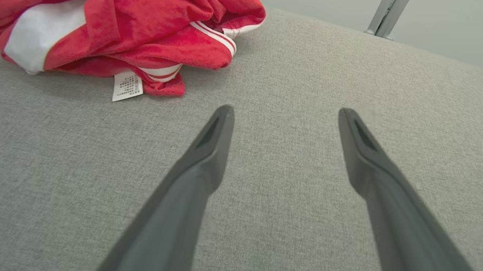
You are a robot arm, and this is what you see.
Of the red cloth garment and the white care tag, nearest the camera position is the red cloth garment.
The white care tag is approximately 26 mm in width.
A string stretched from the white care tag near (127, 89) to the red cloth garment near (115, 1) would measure 73 mm.
